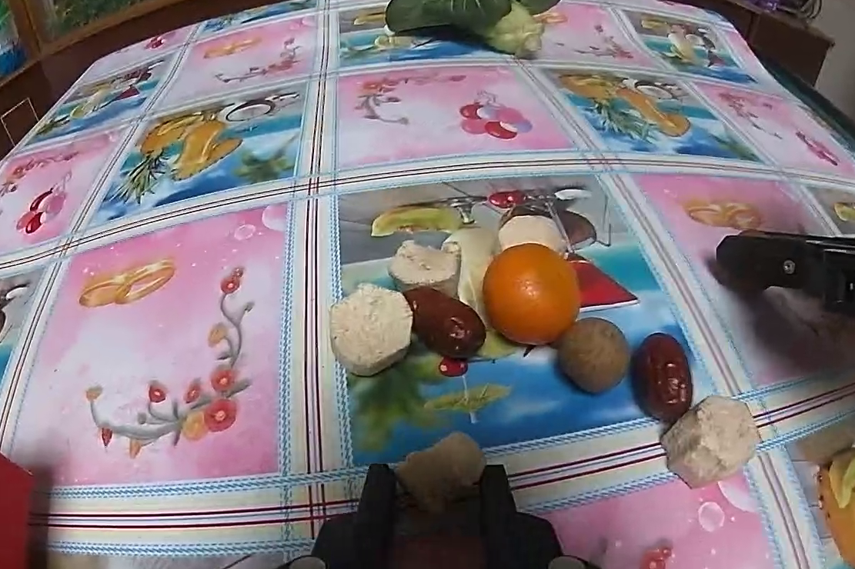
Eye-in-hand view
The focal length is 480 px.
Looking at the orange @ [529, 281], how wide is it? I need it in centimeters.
3.1 cm
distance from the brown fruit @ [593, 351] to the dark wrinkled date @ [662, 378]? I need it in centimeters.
2.4 cm
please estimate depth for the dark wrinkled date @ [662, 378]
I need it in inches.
5.3 in
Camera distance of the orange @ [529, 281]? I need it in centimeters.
14.0 cm
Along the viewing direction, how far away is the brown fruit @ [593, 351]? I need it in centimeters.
13.5 cm
